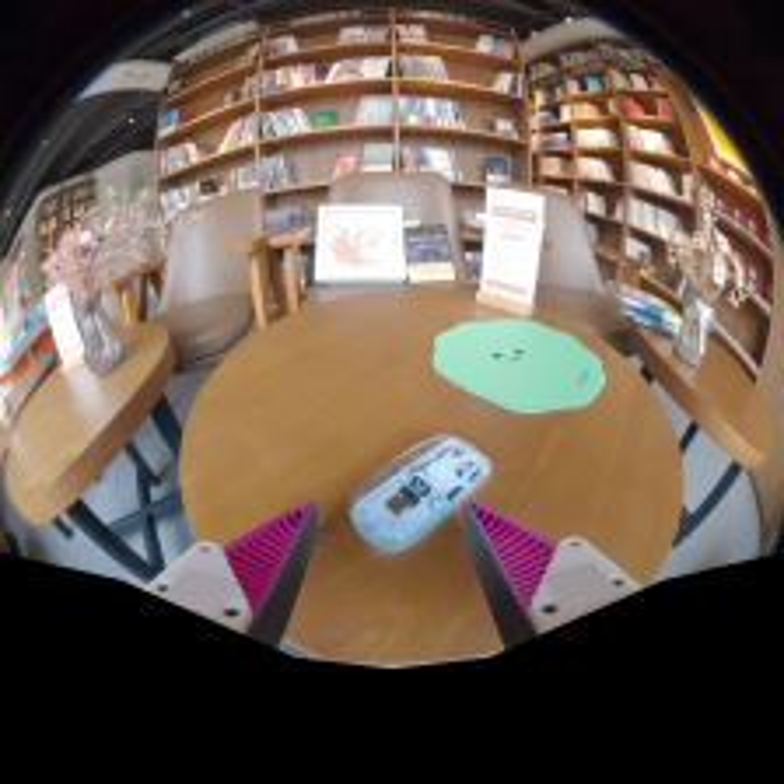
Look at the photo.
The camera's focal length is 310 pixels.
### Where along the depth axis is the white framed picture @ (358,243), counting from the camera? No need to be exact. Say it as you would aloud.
ninety-five centimetres

